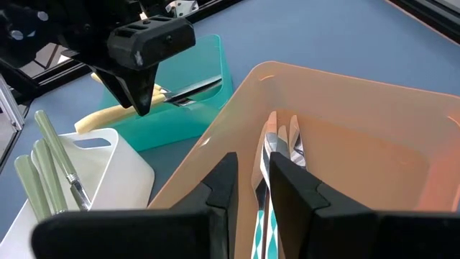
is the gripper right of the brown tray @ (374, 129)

No.

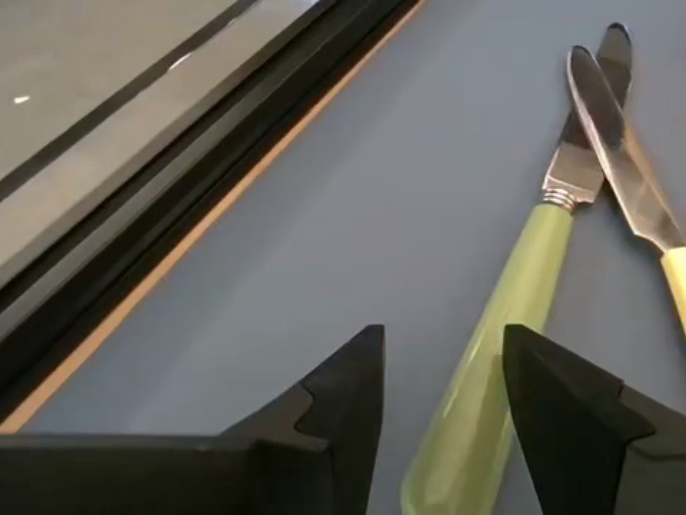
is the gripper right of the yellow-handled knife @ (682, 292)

No.

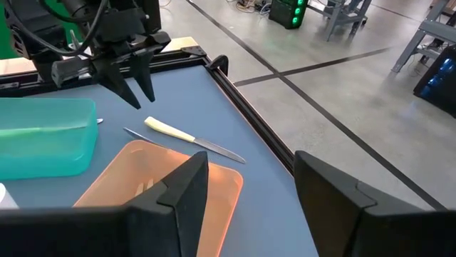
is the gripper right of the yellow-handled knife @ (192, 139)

Yes.

